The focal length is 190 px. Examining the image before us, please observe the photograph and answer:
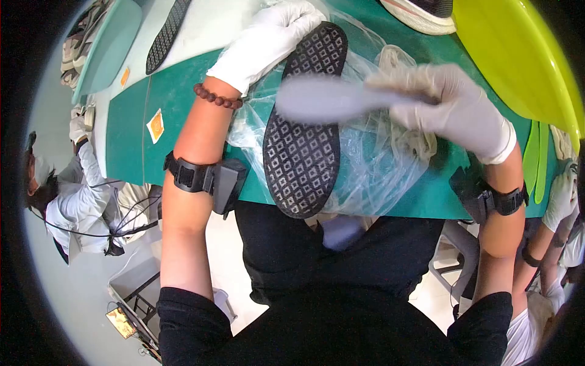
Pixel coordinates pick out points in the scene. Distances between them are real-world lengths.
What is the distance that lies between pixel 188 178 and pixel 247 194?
0.082m

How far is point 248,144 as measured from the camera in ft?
0.732

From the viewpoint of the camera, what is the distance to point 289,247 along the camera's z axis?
43.3 cm

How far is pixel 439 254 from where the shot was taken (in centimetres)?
95.4

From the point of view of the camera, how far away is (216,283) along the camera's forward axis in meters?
1.293

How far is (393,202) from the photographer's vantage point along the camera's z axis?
8.40 inches

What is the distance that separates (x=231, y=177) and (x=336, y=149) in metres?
0.120

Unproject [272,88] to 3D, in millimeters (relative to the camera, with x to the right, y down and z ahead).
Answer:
(-42, -112, 205)

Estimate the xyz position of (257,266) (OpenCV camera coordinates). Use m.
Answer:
(-0.127, 0.217, 0.426)

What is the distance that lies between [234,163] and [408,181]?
20.9 cm

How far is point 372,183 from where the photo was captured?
0.212 meters

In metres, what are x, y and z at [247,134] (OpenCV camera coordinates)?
(-0.075, -0.058, 0.222)

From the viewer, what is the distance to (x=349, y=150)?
208 millimetres

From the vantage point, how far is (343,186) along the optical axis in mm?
218

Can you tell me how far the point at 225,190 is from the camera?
7.92 inches
